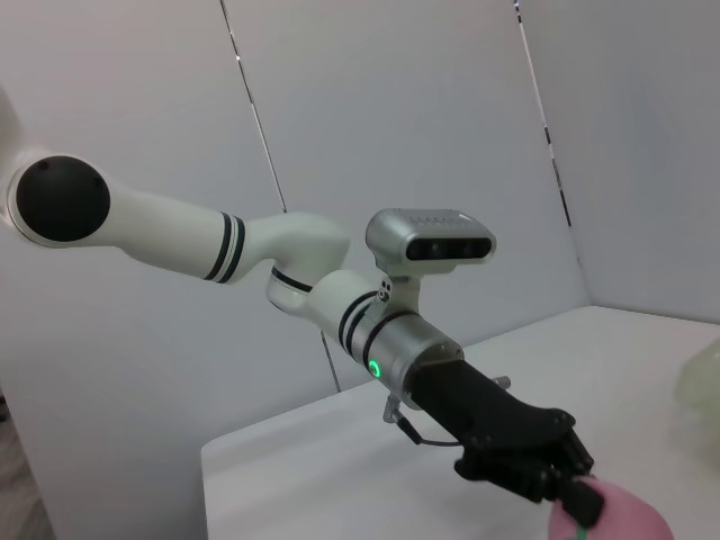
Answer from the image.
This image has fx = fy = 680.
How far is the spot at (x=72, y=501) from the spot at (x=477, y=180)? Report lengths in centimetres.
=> approx. 69.7 cm
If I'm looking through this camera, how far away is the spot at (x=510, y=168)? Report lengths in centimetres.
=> approx. 100.7 cm
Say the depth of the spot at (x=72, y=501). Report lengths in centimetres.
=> approx. 88.1 cm
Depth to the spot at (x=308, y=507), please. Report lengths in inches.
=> approx. 24.5 in
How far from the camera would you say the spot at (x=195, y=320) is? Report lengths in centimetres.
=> approx. 90.8 cm
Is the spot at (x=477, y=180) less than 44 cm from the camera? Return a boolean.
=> false
